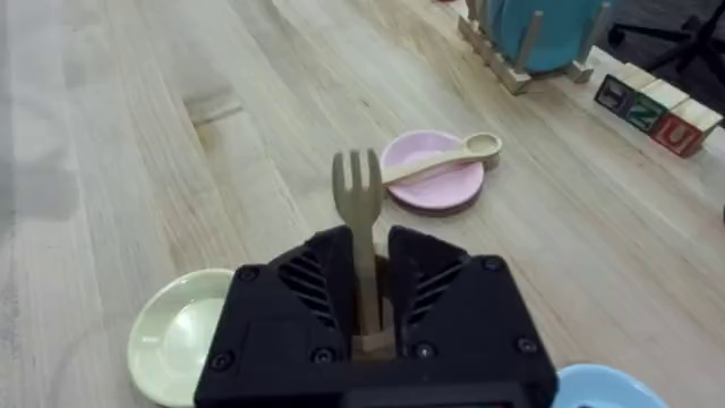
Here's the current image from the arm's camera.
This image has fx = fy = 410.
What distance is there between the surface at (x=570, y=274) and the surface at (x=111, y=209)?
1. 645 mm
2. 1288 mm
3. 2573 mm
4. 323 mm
4.

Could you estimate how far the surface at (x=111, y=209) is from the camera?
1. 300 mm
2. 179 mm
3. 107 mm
1.

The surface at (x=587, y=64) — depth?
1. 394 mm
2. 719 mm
1.

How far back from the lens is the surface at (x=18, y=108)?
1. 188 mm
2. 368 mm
2.

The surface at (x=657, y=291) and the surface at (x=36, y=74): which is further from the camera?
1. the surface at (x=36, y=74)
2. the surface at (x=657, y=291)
1.

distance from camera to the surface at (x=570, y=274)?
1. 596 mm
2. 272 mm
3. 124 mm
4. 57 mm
2.

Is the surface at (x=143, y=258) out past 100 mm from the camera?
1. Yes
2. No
1.

